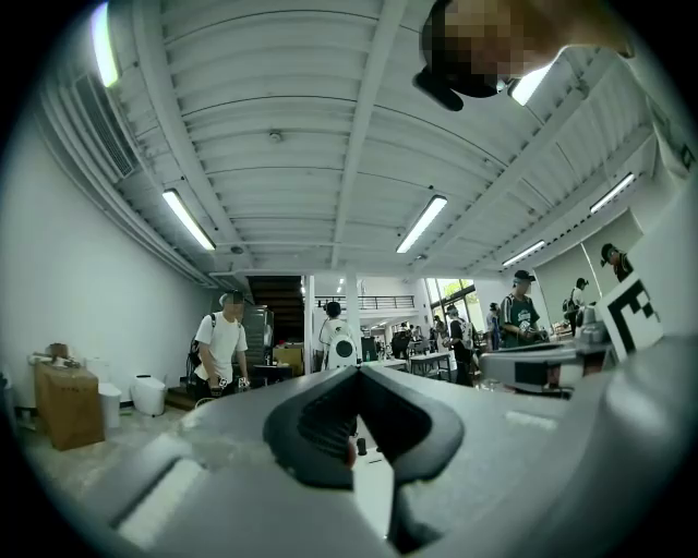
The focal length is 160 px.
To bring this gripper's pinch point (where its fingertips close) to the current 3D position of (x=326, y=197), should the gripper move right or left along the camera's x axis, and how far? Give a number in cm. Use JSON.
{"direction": "left", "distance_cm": 37.4}

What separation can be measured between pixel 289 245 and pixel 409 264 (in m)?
2.749

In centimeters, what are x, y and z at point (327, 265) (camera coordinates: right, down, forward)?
(-58.2, -37.4, 347.2)

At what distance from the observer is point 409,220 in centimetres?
246.9

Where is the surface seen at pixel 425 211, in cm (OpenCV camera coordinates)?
(87.5, -88.0, 186.0)

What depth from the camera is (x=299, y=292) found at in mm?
4051

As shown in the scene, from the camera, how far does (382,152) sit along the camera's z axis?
143.3 centimetres

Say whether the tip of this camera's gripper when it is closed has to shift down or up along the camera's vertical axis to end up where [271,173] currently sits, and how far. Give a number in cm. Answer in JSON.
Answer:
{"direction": "up", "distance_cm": 128.0}

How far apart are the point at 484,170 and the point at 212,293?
6.288 m

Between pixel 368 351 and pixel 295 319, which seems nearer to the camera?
pixel 368 351

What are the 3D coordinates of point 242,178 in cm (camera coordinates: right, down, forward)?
(-129.8, -121.4, 150.3)

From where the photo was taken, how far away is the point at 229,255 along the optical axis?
2.846 meters

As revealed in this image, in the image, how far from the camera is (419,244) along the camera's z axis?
3.129m

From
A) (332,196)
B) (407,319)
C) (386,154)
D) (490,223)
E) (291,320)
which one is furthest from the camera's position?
(407,319)

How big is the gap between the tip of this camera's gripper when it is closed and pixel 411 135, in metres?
1.967

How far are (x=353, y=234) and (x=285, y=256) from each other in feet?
4.928

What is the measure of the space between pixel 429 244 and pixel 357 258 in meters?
1.525

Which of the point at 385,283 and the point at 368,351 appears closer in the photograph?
the point at 368,351

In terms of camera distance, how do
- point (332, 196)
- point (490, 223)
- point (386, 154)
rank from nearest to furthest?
point (386, 154) < point (332, 196) < point (490, 223)

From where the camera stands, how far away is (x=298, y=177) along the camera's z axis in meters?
1.638

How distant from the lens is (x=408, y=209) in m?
2.244

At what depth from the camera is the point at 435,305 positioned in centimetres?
528.5

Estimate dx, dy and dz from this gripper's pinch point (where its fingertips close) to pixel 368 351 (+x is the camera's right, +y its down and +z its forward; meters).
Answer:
(0.256, 1.346, 3.100)

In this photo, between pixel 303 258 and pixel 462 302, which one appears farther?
pixel 462 302

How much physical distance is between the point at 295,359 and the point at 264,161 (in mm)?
2924

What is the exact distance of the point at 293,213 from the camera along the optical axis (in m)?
2.147

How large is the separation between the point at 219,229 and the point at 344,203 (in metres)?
1.913
